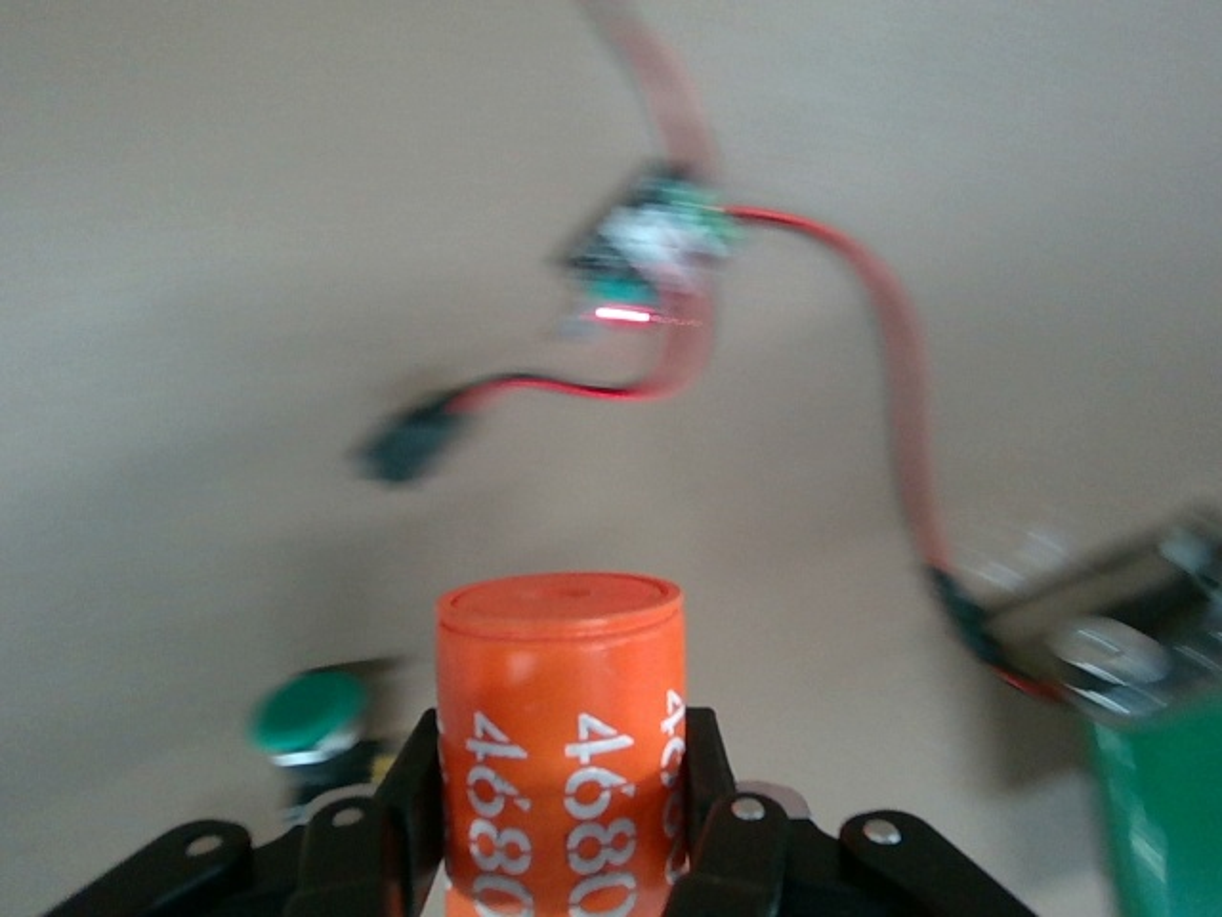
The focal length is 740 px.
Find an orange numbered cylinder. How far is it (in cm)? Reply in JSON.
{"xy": [558, 663], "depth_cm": 12.1}
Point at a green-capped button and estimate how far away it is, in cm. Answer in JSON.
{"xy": [316, 705], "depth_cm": 27.7}
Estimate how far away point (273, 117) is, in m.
0.23
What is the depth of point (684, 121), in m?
0.24
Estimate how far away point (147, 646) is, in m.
0.28
